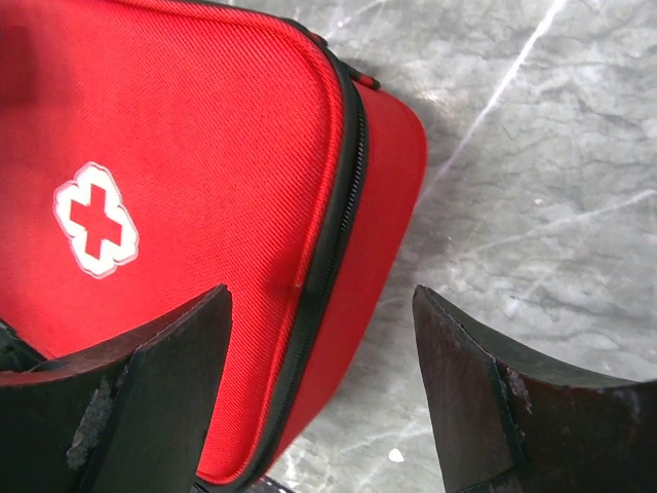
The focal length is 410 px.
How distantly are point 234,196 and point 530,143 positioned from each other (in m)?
0.145

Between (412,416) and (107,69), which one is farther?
(412,416)

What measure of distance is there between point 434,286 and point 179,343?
164mm

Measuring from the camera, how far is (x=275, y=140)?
0.148m

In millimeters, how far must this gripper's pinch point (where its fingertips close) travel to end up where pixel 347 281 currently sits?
34

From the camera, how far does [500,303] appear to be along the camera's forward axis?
0.713 ft

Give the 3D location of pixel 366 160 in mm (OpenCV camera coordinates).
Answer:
(12, -32, 154)

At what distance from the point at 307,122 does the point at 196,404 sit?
0.315ft

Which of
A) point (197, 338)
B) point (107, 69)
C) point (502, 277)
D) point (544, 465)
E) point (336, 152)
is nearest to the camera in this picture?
point (544, 465)

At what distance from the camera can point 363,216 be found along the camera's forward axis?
17.0 cm

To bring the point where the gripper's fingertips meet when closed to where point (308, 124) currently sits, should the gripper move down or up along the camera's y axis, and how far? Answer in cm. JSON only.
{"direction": "up", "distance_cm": 6.0}

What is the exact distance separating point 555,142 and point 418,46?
8.7cm

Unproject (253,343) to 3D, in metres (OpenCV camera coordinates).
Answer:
(-0.035, 0.042, 0.170)

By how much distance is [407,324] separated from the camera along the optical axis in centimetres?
24.4

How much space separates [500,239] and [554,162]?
1.80 inches

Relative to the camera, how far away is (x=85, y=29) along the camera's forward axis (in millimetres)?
185

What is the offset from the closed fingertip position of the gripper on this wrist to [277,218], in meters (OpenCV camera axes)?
(-0.017, -0.028, 0.004)

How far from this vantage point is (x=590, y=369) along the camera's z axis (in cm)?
20.3

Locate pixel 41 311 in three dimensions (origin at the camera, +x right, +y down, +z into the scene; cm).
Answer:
(-17.9, 4.1, 24.2)

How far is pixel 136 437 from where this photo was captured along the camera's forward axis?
78mm

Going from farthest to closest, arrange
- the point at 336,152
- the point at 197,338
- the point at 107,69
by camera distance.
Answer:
the point at 107,69 > the point at 336,152 > the point at 197,338

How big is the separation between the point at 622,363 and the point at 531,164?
0.352ft

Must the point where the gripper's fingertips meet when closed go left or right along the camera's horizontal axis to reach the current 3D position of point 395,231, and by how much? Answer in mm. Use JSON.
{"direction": "right", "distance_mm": 37}

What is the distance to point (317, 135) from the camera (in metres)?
0.141

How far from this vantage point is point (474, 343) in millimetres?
90

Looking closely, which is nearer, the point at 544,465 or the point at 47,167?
the point at 544,465

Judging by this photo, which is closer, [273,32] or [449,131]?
[273,32]
